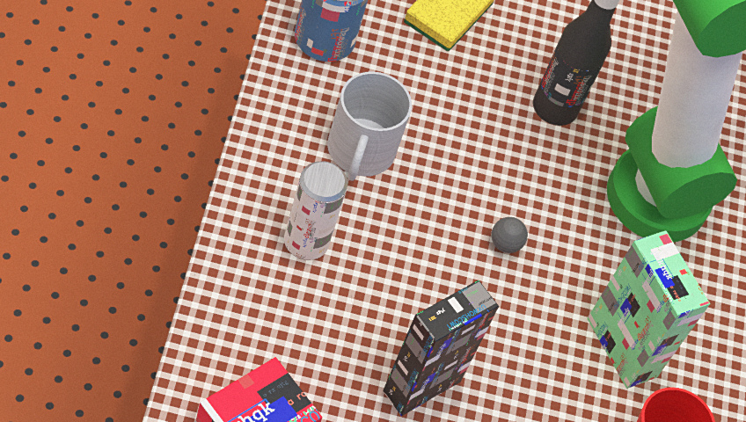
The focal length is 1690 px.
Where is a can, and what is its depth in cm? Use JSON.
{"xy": [315, 210], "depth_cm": 185.1}
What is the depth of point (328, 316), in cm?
191.0
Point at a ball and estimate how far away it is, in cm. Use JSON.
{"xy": [509, 235], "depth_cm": 196.7}
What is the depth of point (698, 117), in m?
1.85
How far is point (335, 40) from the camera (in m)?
2.06
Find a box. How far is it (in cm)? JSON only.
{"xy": [440, 347], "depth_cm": 173.8}
